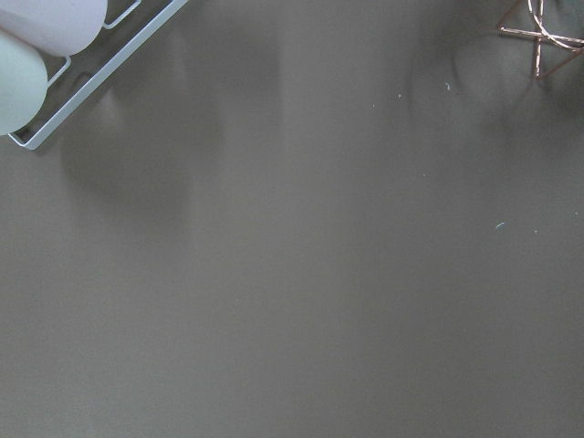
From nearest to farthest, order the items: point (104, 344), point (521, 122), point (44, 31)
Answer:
point (44, 31)
point (104, 344)
point (521, 122)

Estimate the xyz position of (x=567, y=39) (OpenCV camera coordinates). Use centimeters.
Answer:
(26.1, -17.3, 40.1)

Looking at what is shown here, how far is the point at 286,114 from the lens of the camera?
39.0 cm

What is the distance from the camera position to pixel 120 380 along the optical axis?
36.9 centimetres

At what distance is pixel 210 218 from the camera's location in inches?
15.01

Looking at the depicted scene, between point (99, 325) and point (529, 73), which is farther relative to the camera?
point (529, 73)

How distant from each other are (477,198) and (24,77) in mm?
372

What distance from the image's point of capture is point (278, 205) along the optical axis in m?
0.384

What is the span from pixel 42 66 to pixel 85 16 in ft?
0.152

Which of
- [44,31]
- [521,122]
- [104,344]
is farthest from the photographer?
[521,122]

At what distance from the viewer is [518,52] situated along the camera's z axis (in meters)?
0.400

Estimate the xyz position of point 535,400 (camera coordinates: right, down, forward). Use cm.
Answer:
(21.6, 15.9, 37.7)

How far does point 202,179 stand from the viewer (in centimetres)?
38.4

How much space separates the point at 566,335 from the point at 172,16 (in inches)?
18.24

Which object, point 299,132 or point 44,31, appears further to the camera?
point 299,132

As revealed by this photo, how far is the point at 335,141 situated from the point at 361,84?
60 mm

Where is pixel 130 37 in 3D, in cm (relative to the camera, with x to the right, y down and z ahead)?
(-15.0, -17.0, 39.2)

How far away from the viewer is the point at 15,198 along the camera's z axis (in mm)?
378

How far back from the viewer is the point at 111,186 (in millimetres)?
381

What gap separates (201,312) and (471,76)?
33.0 cm

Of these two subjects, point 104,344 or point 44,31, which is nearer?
point 44,31

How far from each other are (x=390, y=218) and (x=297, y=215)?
0.277 ft

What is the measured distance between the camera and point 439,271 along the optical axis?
0.383 metres
